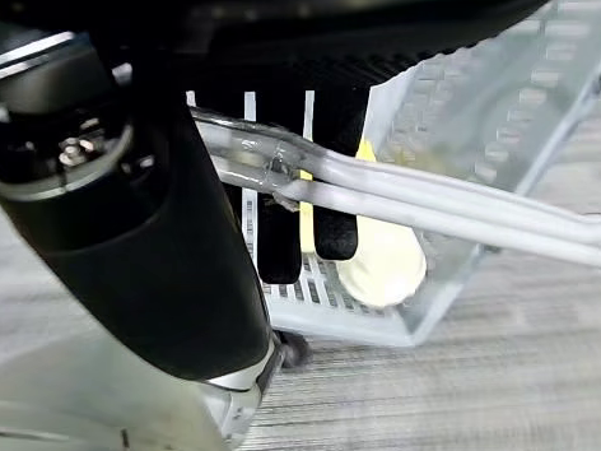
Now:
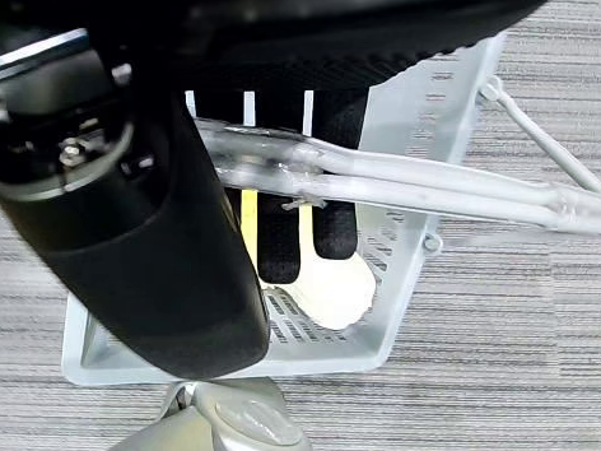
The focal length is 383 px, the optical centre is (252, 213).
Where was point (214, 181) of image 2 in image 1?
on the gripper
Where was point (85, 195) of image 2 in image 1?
on the gripper
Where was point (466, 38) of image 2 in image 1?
on the gripper
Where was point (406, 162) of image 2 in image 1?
moved
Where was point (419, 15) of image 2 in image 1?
on the gripper
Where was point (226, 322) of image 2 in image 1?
on the gripper
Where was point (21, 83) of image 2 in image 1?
on the gripper
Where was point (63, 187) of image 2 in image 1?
on the gripper
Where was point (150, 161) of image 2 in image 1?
on the gripper
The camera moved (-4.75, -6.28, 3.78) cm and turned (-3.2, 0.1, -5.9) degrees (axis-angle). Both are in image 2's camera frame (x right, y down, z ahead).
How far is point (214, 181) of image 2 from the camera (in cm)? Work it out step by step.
Match in image 1: it moves with the camera, so can't triangulate
Estimated depth ≈ 6.7 cm
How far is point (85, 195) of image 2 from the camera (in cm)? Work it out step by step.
Match in image 1: it moves with the camera, so can't triangulate
Estimated depth ≈ 5.0 cm
